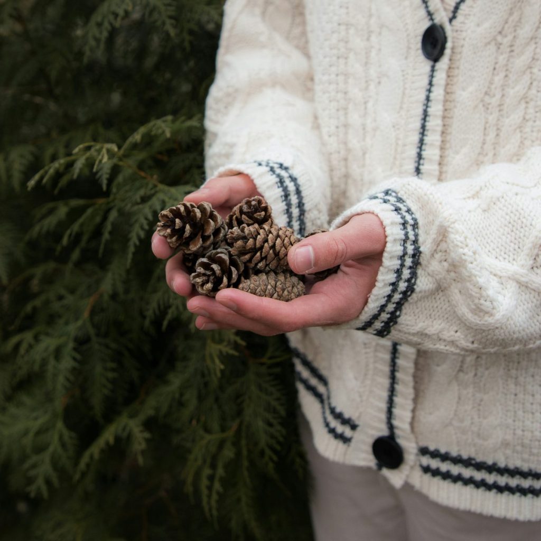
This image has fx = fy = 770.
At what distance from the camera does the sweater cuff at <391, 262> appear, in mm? About 600 millimeters.
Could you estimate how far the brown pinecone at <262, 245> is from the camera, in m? It's roughly 0.596 meters from the lens.
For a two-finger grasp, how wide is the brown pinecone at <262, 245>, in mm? 36 millimeters or so.
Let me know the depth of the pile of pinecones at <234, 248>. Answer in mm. Looks like 596 millimeters.
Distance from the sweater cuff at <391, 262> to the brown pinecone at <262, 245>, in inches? Around 4.0 inches, point to point.
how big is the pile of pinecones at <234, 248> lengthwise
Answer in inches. About 5.3 inches.
